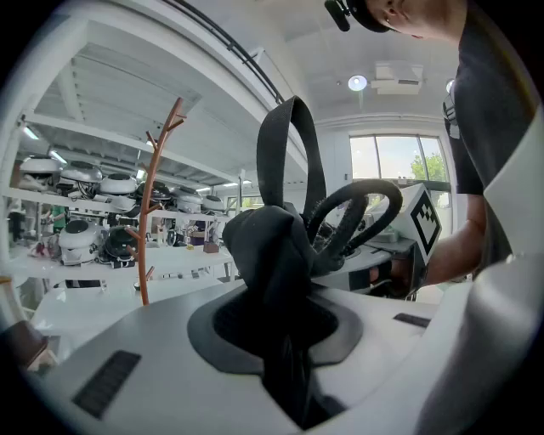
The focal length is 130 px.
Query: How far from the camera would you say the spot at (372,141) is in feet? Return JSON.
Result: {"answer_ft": 11.7}
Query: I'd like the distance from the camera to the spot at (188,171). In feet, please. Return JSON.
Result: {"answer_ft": 3.7}
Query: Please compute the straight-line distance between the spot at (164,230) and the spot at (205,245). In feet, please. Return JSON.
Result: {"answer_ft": 13.4}
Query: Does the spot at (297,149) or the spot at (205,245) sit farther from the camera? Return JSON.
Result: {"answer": "spot at (297,149)"}
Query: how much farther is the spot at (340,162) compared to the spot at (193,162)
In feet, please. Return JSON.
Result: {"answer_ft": 9.7}
